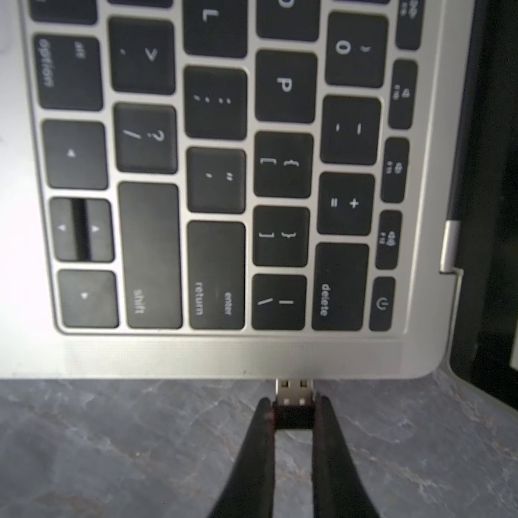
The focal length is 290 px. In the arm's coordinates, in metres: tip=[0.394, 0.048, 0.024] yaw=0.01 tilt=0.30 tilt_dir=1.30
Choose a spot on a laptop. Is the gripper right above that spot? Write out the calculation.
Laptop: pixel (178, 187)
Where the gripper would land: (289, 415)
Gap right in the picture ≈ -0.031 m
Gap up in the picture ≈ 0.068 m
Picture right, in the arm's axes = (cos(yaw), sin(yaw)) = (cos(0.01), sin(0.01)) = (1.000, 0.010)
Picture up, in the arm's axes = (-sin(yaw), cos(yaw)) = (-0.010, 1.000)
Move = gap right × picture right + gap up × picture up = -0.031 × (1.000, 0.010) + 0.068 × (-0.010, 1.000) = (-0.032, 0.068) m
Target = tip + move = (0.394, 0.048) + (-0.032, 0.068) = (0.362, 0.116) m
Length of the move = √((-0.032)² + 0.068²) = 0.075 m
Lined up (within 0.02 m)? 0.075 ≥ 0.02, so no
